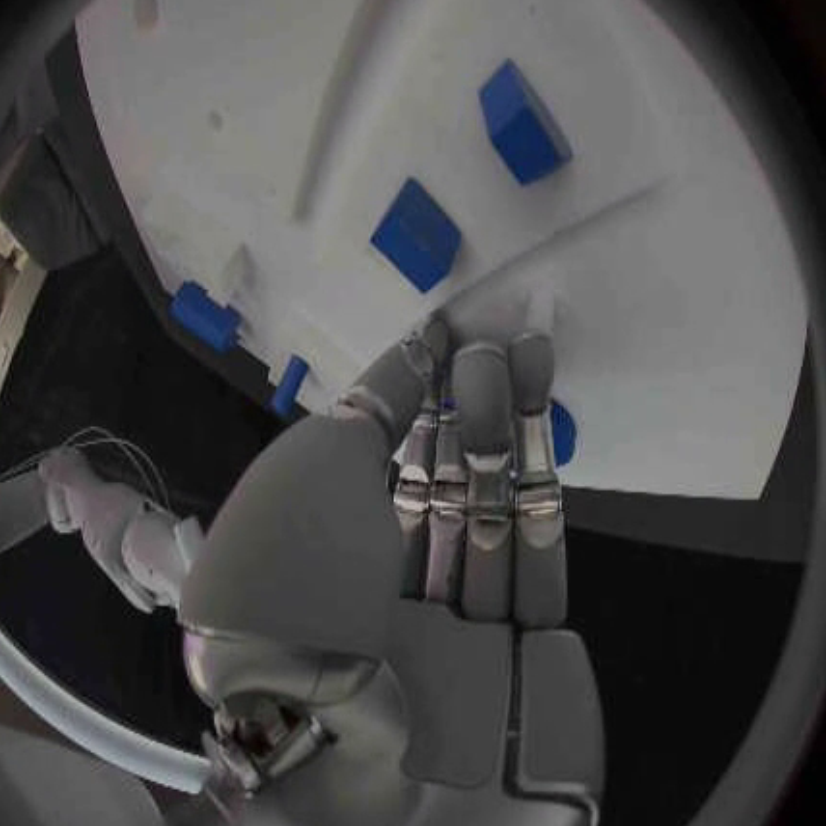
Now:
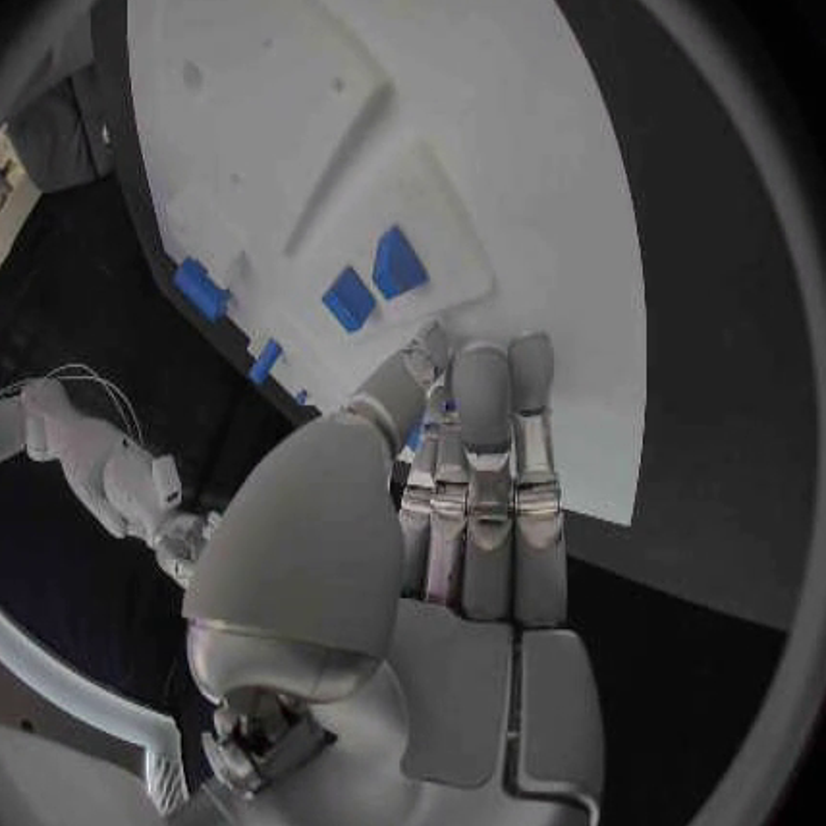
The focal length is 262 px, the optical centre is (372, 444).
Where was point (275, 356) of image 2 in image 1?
[300, 376]
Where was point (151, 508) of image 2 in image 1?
[177, 577]
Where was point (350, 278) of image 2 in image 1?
[415, 203]
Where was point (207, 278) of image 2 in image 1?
[207, 299]
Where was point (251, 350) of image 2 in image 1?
[272, 378]
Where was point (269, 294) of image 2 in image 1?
[283, 295]
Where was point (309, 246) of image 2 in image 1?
[334, 190]
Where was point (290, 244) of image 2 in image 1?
[305, 195]
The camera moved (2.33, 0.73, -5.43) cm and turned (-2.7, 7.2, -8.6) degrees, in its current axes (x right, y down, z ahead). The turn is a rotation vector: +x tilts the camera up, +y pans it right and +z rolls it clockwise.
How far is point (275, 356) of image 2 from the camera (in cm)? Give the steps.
Same point in image 1: (300, 376)
Lens distortion: too large to triangulate
Estimated depth: about 23.9 cm
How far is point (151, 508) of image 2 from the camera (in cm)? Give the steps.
Same point in image 1: (177, 577)
Lens distortion: too large to triangulate
Estimated depth: about 27.9 cm
